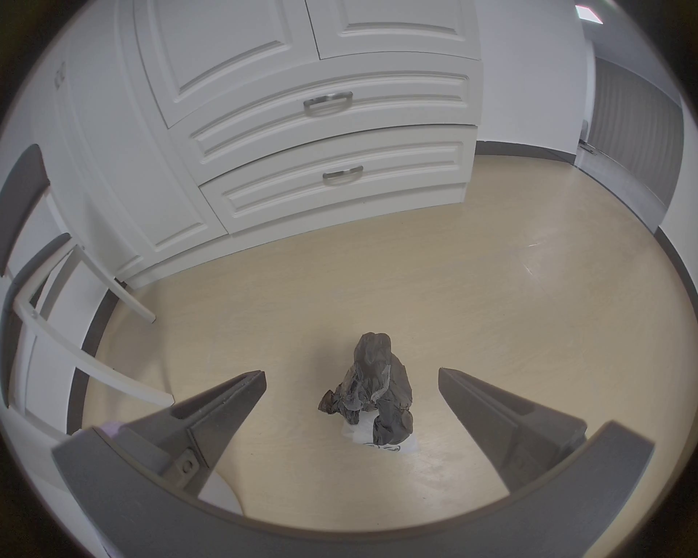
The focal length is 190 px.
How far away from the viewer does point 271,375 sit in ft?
1.06

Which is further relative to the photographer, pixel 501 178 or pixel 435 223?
pixel 501 178

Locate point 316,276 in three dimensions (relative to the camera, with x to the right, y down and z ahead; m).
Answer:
(-0.081, -0.008, 0.469)

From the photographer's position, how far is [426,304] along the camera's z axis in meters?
0.36

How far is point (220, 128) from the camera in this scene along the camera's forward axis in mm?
310

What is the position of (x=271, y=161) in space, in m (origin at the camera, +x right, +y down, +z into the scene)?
(-0.197, -0.298, 0.406)

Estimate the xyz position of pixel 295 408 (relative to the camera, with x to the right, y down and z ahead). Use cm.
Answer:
(-9.3, 22.1, 27.8)

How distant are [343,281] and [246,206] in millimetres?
367

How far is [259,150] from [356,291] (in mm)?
415

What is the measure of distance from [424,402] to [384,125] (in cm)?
57.2

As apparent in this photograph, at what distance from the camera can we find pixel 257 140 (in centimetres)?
35.7

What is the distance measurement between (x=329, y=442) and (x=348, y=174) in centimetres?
58.2

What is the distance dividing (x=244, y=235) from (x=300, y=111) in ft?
1.36

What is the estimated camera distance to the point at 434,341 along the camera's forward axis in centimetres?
31.3

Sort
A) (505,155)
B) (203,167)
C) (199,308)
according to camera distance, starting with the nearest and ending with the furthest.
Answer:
(203,167)
(199,308)
(505,155)

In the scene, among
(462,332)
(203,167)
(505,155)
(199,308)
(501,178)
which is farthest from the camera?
(505,155)

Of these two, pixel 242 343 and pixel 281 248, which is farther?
pixel 281 248

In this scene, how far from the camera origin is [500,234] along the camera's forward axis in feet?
1.48

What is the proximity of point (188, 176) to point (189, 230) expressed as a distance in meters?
0.20

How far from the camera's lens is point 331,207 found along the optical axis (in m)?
0.55

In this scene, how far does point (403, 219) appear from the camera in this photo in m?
0.56

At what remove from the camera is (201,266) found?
0.61 meters

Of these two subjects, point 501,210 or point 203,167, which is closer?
point 203,167
